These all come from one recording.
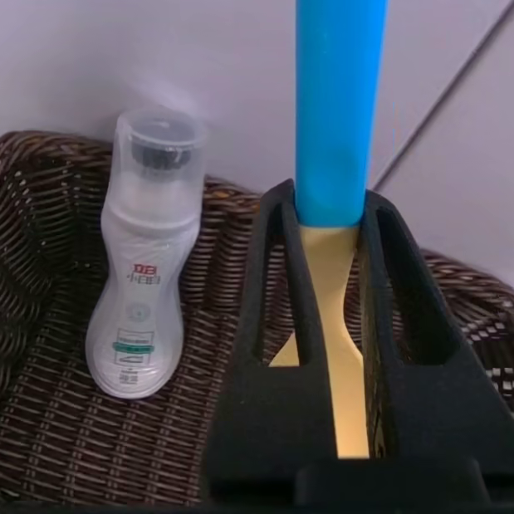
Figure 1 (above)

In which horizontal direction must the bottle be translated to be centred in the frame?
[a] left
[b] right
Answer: [b] right
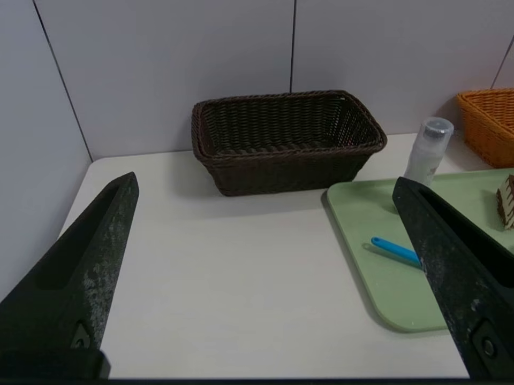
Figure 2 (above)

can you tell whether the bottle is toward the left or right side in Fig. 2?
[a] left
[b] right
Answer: [b] right
